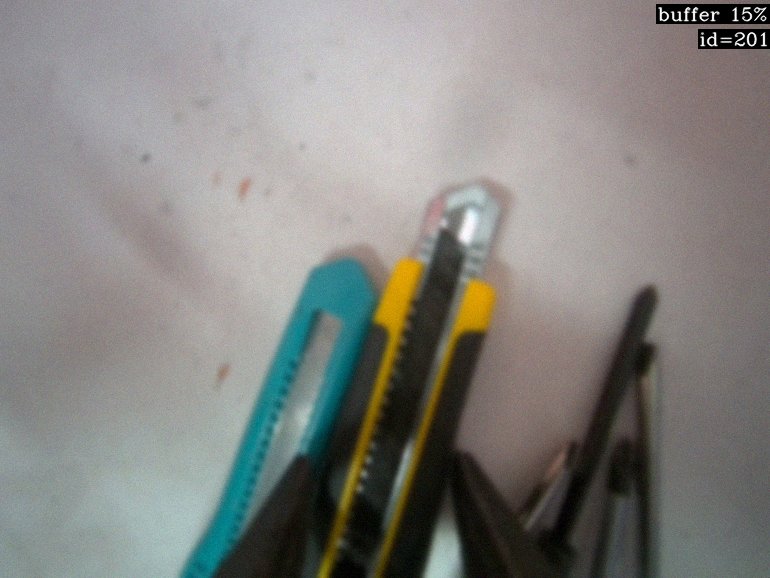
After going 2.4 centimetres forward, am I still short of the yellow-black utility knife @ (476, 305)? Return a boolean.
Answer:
False
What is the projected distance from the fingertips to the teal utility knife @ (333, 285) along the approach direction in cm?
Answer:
About 3 centimetres.
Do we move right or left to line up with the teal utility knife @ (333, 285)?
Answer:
Left.
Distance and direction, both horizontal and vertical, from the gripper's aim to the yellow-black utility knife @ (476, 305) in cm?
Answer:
Right 3 centimetres; up 5 centimetres.
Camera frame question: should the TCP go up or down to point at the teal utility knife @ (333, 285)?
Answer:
Up.
